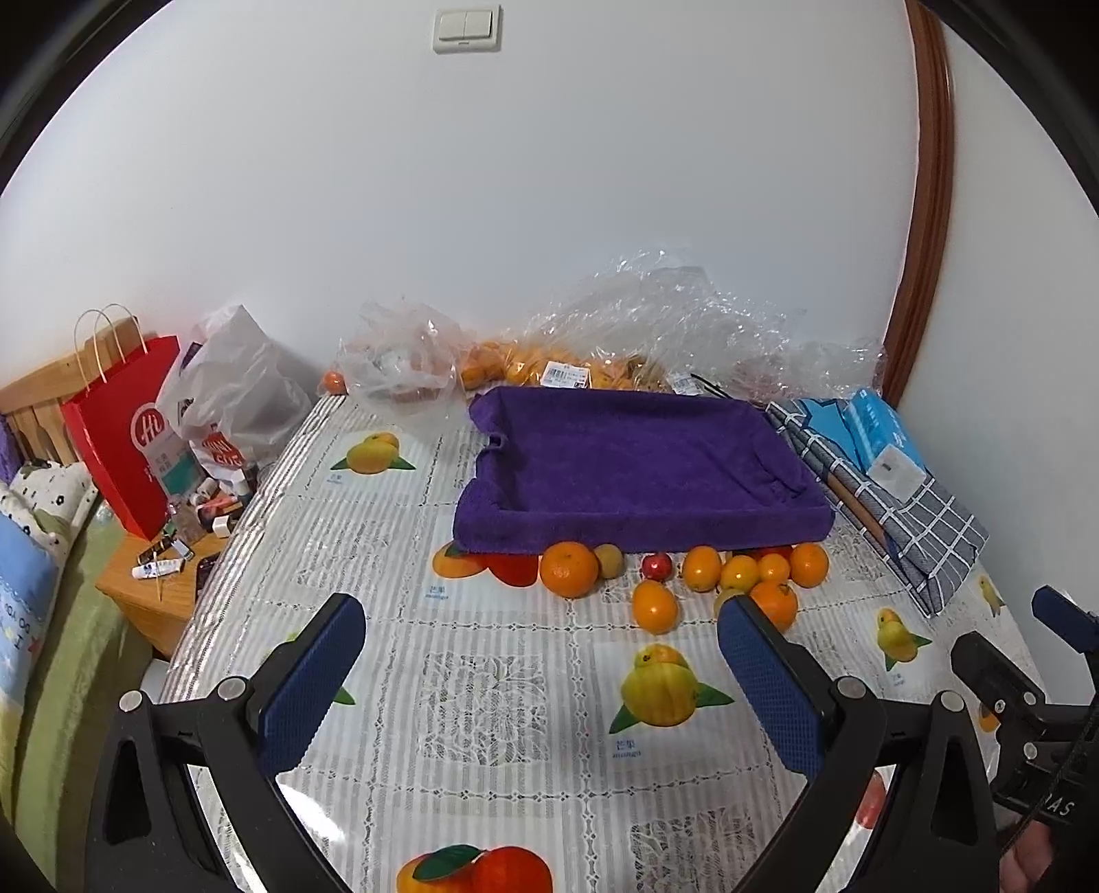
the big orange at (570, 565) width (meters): 0.04
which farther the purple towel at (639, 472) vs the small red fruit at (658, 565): purple towel
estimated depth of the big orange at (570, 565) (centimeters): 29
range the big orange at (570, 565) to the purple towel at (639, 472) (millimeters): 161
